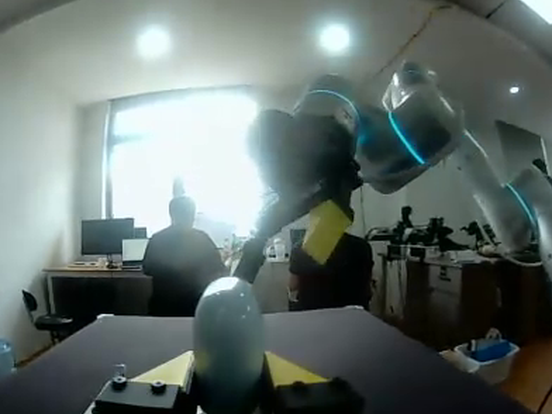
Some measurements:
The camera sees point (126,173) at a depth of 2.720 m.
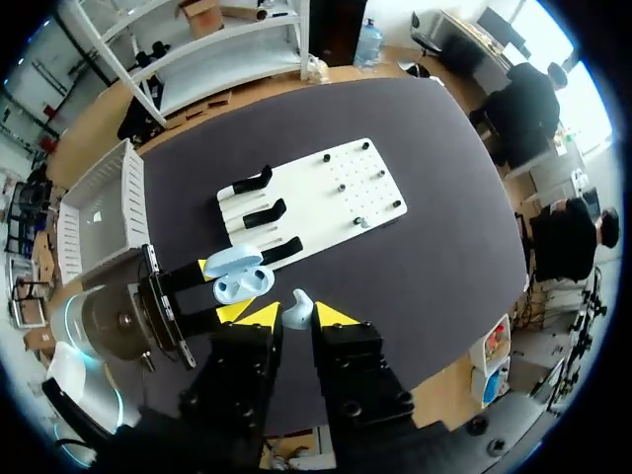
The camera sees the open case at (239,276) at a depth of 0.155 m.
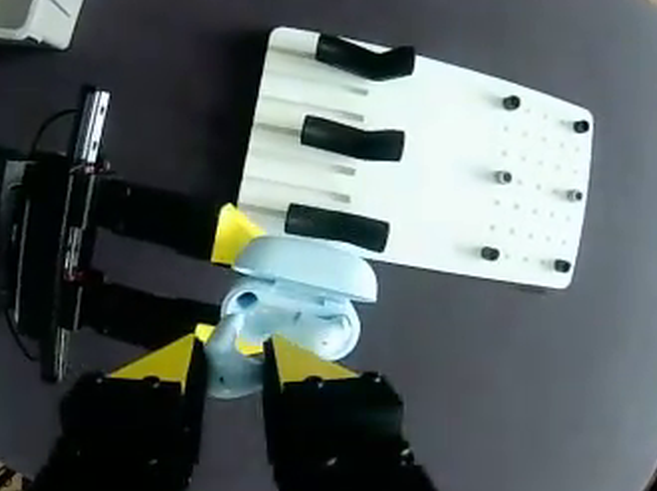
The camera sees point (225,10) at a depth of 0.283 m.
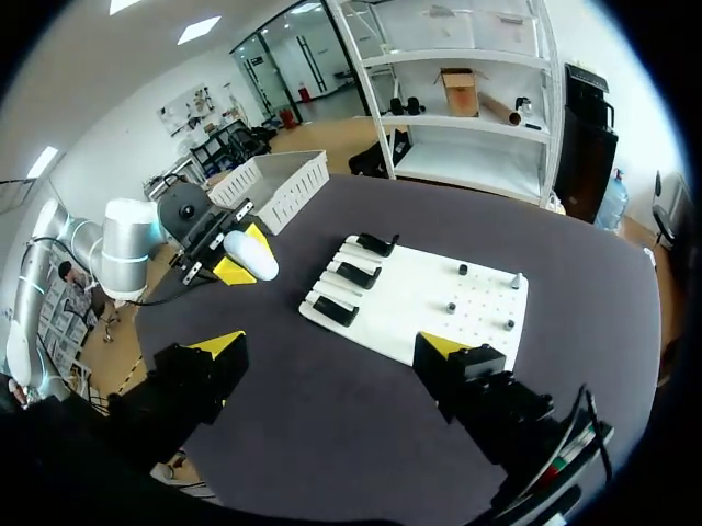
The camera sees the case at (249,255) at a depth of 0.182 m.
